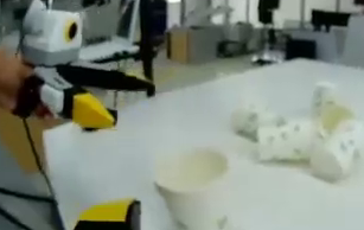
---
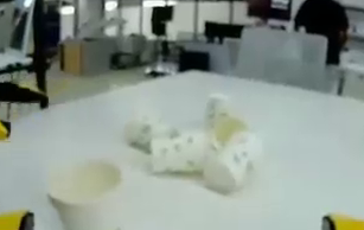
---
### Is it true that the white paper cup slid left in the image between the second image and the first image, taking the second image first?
No.

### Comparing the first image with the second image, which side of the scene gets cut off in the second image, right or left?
Left.

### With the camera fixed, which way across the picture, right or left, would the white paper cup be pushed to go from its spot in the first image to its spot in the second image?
Left.

